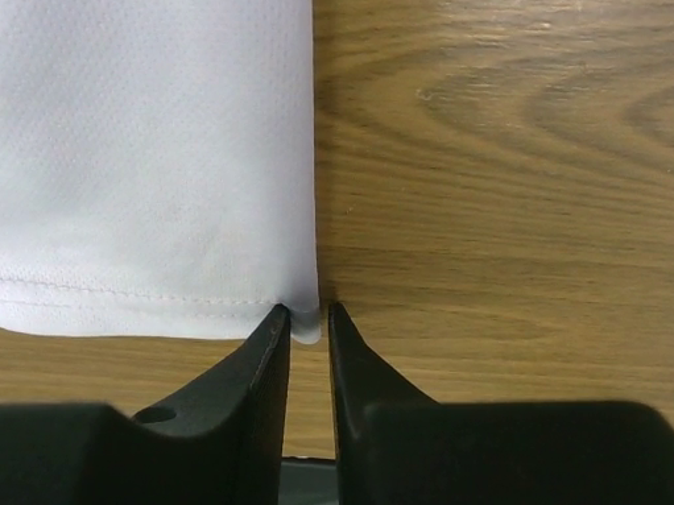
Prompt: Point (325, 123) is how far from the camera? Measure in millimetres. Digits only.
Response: 105

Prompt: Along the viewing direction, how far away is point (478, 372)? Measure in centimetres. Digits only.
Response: 17.5

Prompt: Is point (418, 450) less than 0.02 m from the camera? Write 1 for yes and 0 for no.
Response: 0

